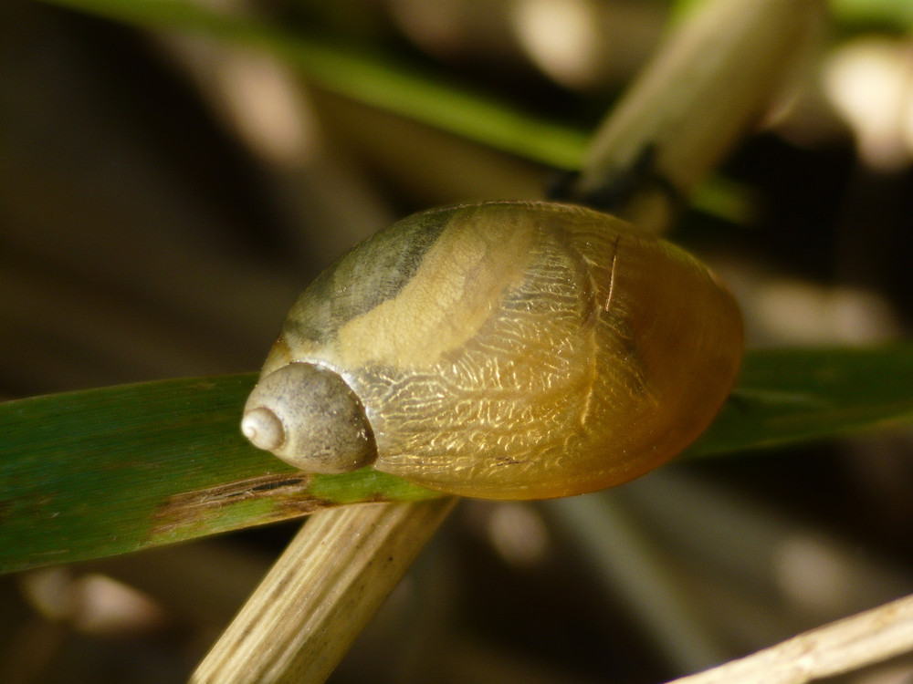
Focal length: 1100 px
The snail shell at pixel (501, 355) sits 2.7 cm from the camera.
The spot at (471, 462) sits 2.8 cm from the camera.
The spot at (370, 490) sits 2.9 cm from the camera.
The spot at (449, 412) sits 2.7 cm from the camera.
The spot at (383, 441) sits 2.8 cm from the camera.
